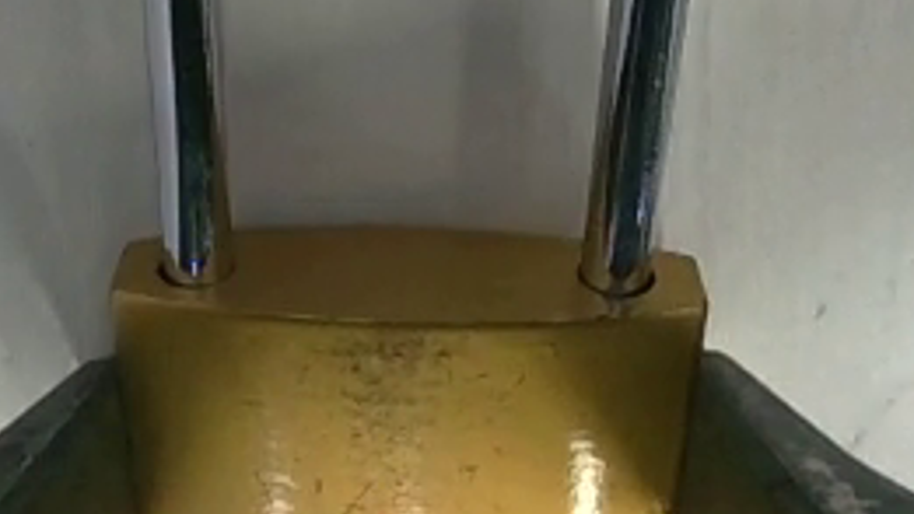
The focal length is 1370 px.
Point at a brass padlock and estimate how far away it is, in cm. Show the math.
Position in the image: (411, 431)
Endpoints: (153, 45), (675, 55)
Apparent size = sqrt((675 - 153)^2 + (55 - 45)^2) = 522 px
True size: about 4.5 cm
Depth = focal length * true size / apparent size = 1370 * 4.5 / 522 = 11.8 cm
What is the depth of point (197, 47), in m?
0.118
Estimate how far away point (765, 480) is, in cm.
10.5
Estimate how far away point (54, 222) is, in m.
0.135
